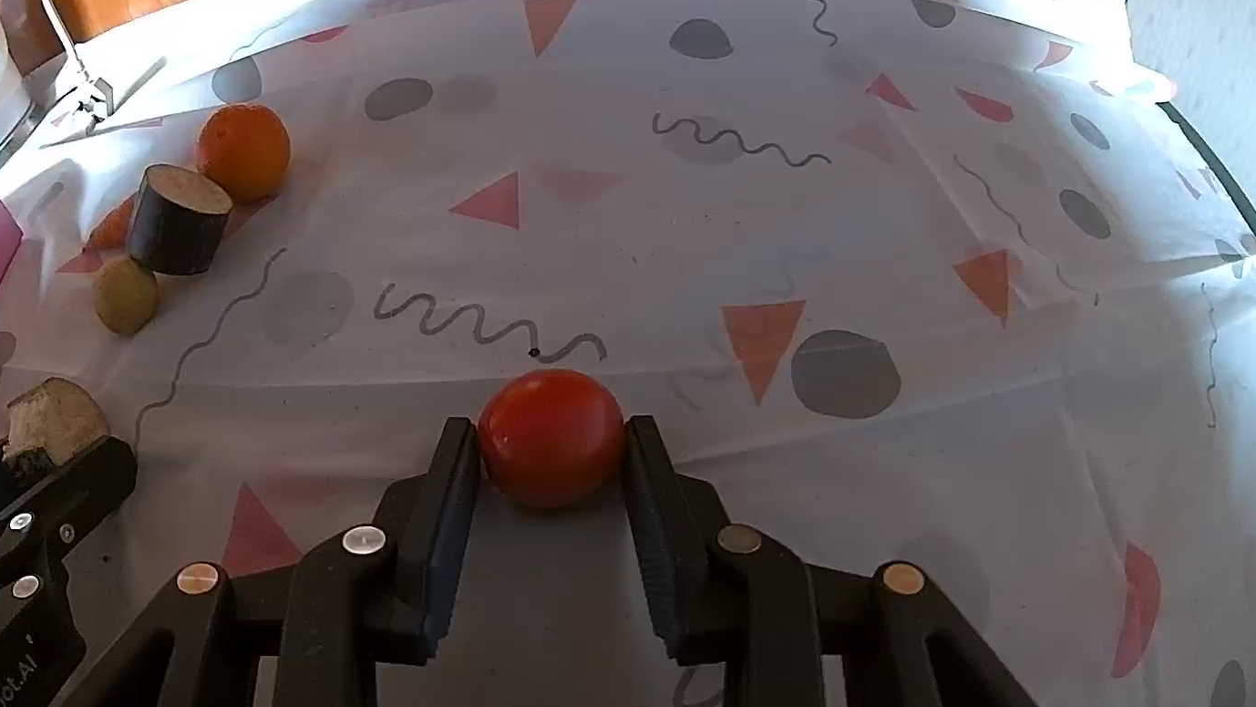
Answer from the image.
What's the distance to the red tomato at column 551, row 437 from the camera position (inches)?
roughly 4 in
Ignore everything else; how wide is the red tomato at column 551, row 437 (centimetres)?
roughly 3 cm
